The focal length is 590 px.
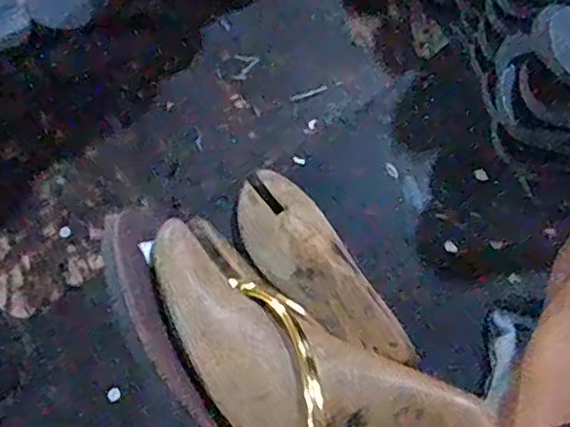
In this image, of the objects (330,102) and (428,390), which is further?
(330,102)

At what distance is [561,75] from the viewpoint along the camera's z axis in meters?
0.563

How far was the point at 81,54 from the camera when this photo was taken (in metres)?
0.645

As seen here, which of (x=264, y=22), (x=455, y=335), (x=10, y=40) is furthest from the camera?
(x=264, y=22)

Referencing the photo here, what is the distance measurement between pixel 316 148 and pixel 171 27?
223mm

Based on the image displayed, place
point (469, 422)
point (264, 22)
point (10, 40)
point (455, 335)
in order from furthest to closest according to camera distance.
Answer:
point (264, 22), point (10, 40), point (455, 335), point (469, 422)

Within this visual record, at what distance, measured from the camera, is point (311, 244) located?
1.750 ft

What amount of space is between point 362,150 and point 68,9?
0.348 metres

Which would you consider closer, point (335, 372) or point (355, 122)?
point (335, 372)

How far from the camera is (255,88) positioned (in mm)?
676

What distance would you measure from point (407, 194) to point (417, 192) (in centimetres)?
1.1

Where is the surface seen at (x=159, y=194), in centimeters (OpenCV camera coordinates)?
(-13.5, -2.0, 63.5)

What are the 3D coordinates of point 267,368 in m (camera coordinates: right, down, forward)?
(-0.007, 0.064, 0.243)

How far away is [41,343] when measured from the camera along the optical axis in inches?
22.61

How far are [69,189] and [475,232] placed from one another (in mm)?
430

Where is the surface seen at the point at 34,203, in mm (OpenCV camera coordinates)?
(-266, -11, 627)

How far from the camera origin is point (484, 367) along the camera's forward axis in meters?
0.536

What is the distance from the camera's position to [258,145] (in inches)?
25.52

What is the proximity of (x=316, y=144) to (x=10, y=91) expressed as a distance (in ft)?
1.074

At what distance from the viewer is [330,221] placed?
60.2 cm

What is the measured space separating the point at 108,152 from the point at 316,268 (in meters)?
0.286

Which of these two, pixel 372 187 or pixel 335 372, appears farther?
pixel 372 187

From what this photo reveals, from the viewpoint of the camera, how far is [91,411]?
56.7cm
